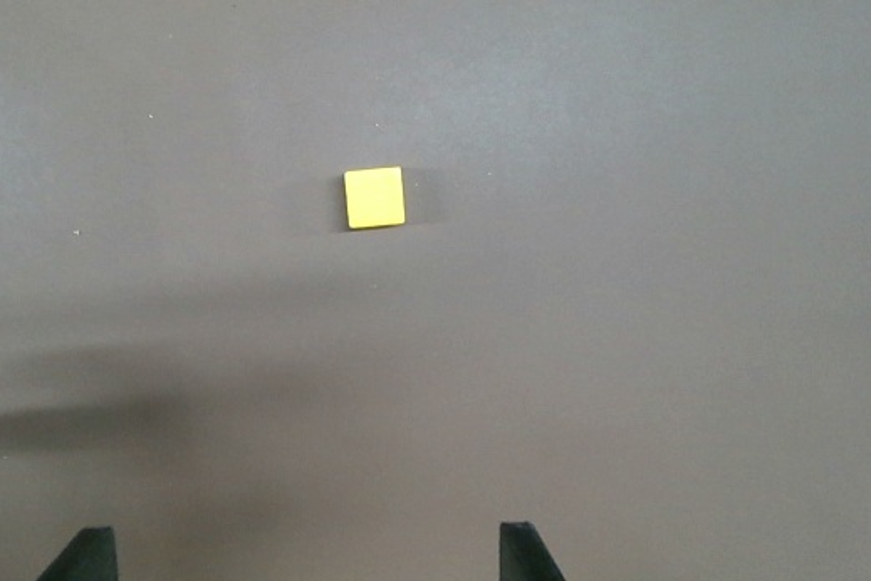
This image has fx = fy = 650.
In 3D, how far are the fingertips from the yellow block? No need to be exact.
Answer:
The yellow block lies roughly 45 centimeters from the fingertips.
